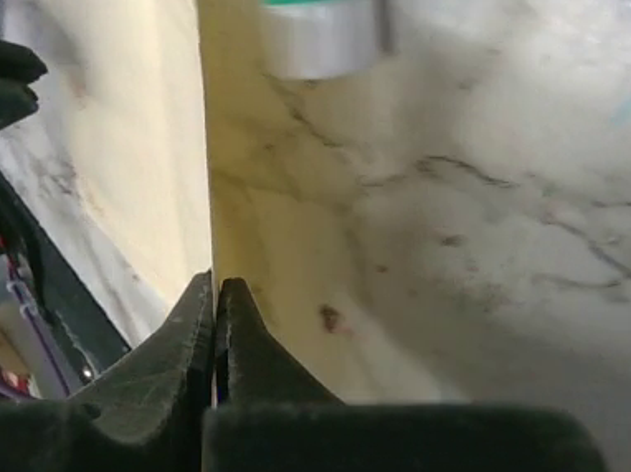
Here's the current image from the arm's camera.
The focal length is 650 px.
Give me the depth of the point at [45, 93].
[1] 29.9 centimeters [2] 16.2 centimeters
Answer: 1
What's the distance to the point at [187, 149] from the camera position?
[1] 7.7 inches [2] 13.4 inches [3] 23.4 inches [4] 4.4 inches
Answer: 1
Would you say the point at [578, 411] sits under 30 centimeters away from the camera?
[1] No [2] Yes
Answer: 2
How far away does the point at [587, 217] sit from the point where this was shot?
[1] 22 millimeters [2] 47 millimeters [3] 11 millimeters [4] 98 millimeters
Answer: 4
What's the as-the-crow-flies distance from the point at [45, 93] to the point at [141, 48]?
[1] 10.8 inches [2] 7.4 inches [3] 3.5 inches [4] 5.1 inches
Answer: 4
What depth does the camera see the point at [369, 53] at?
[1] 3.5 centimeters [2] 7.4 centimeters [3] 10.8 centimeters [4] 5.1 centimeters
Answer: 3
